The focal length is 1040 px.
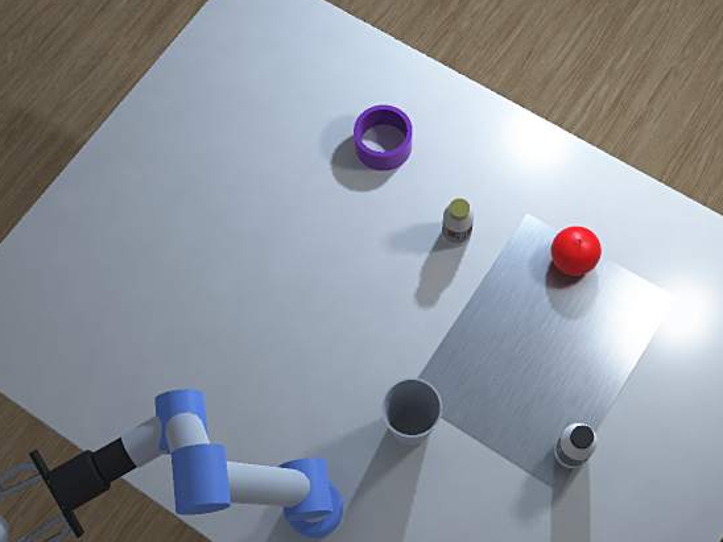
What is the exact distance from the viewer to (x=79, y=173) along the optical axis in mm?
1663

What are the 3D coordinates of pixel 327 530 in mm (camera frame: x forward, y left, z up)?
(1411, 46, -353)

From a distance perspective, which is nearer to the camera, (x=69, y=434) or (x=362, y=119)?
(x=69, y=434)

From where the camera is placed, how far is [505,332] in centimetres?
153.6

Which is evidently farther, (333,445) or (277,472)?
(333,445)

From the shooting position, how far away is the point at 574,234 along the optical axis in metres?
1.519

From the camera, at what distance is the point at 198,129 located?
5.526 ft

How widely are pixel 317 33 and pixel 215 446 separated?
84.6 cm

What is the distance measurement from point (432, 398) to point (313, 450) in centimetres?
19.4

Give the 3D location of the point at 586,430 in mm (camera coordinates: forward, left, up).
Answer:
(1379, -300, -213)

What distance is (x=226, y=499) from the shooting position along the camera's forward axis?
1.131m

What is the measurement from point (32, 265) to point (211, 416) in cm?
37.7

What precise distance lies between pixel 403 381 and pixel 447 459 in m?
0.150

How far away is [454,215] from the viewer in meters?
1.508

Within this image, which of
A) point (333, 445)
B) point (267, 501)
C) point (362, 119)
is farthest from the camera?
point (362, 119)

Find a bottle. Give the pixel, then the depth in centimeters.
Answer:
(458, 223), 152.3 centimeters

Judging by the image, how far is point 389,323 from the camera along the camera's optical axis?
5.084 ft

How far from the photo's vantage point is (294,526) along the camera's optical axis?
1.412 metres
